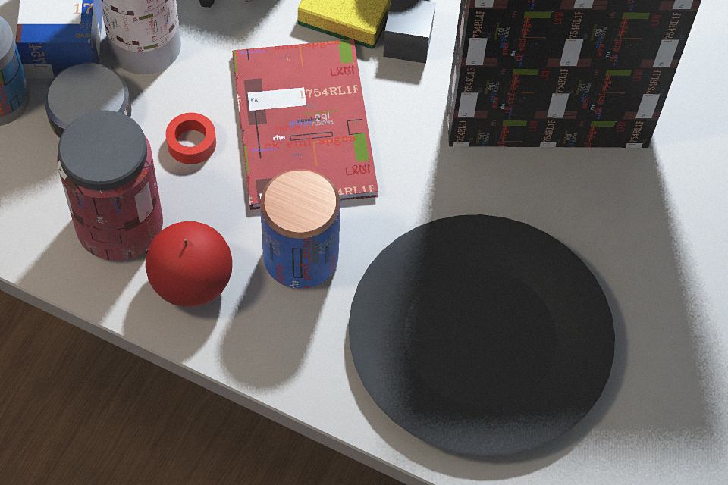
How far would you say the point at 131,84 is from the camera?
159.5cm

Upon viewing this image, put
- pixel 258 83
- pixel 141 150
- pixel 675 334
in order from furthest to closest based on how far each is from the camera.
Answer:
pixel 258 83
pixel 675 334
pixel 141 150

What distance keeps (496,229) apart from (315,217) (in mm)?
207

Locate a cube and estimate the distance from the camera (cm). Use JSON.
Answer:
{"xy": [409, 29], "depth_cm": 158.3}

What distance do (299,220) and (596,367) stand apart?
31.3cm

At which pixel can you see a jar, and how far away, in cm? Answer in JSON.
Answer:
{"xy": [110, 184], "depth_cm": 137.1}

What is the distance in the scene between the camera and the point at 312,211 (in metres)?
1.401

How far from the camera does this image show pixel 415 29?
5.193ft

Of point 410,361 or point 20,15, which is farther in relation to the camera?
point 20,15

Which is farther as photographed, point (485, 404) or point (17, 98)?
point (17, 98)

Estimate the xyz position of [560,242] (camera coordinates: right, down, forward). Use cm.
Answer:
(19.3, 0.0, 150.1)

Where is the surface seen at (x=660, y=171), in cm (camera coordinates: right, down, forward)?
(30.3, -7.2, 156.3)

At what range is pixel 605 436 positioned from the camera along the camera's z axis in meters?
1.422

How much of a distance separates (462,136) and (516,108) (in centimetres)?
7.0

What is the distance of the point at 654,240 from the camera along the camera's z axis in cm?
152.4

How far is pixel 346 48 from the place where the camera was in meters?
1.611

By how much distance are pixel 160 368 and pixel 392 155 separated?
3.019ft

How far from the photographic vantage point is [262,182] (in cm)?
153.0

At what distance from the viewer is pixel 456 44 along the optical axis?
58.81 inches
